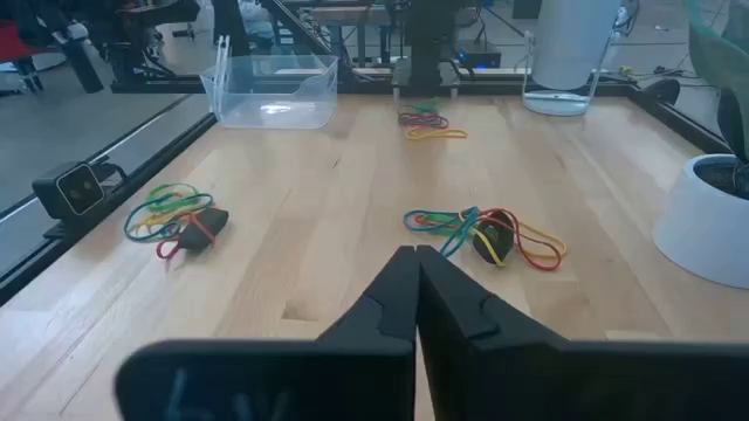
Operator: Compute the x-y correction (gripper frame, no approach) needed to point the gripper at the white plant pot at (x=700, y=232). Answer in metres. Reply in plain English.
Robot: To line the gripper up with the white plant pot at (x=700, y=232) in its own frame, it should move 0.253 m to the right and 0.069 m down.
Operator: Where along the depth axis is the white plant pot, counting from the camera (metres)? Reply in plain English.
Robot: From the viewpoint of this photo, the white plant pot is 0.301 m away.
